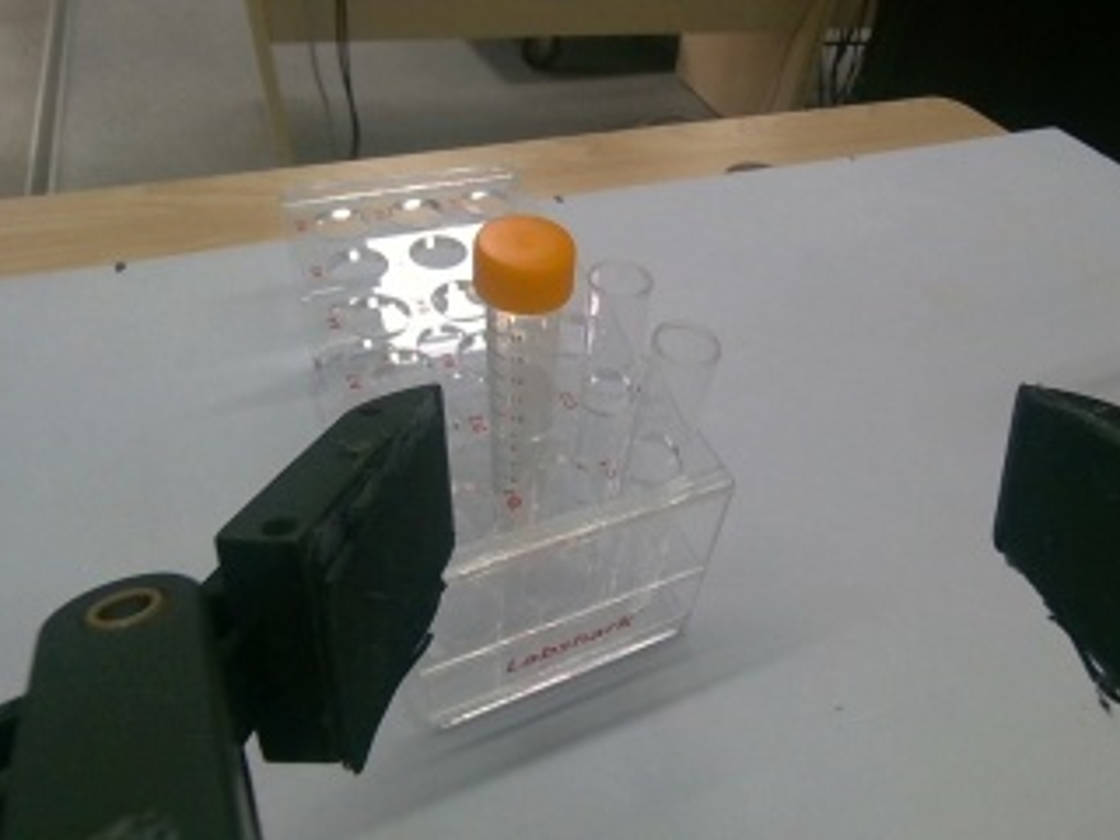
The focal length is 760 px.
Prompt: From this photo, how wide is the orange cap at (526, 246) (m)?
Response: 0.020 meters.

